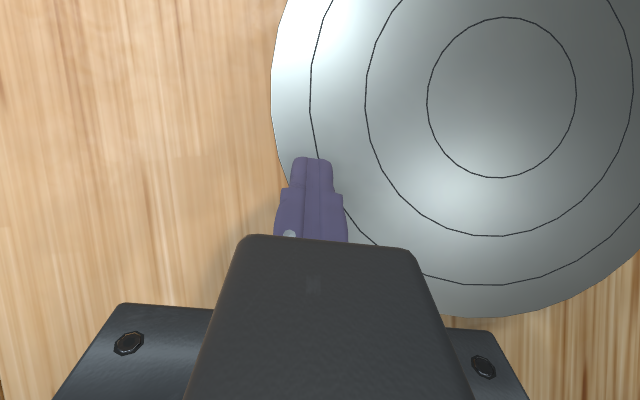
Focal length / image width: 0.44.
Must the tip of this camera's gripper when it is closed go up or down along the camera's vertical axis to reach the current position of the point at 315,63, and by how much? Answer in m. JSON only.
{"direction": "up", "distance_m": 0.068}

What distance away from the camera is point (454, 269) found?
0.203 m

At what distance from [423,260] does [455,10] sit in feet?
0.526

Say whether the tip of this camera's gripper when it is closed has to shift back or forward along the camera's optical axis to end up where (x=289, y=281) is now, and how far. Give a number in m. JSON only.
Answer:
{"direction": "back", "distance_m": 0.126}

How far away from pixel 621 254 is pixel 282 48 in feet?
0.893

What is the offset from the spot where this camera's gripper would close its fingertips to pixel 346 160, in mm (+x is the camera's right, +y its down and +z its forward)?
(22, -9, 22)

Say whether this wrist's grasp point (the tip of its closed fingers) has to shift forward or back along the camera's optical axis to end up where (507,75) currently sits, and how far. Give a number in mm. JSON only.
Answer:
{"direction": "forward", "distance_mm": 22}

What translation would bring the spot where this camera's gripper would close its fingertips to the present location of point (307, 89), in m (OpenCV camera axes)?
(-0.003, -0.052, 0.015)

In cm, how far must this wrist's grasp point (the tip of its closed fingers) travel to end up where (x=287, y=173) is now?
2.6

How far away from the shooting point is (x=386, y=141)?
19.0cm

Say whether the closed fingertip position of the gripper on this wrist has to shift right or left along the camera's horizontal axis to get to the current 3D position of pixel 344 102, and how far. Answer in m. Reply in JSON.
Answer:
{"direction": "right", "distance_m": 0.020}

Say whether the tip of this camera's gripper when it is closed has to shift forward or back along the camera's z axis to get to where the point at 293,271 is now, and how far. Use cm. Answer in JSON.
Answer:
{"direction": "back", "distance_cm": 12.4}

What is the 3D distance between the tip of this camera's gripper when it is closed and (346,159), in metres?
0.032

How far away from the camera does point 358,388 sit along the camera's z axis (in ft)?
0.101

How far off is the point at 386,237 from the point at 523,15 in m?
0.165

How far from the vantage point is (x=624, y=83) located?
19.6 centimetres

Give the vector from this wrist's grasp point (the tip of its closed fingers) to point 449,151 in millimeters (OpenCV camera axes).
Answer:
(90, -15, 25)

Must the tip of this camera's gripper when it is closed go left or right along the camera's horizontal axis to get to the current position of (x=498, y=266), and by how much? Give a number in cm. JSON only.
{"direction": "right", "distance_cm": 12.9}

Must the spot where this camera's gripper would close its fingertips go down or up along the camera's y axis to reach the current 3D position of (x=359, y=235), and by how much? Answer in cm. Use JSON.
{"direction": "down", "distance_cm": 4.0}

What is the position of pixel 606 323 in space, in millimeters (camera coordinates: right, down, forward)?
(337, 145, 347)
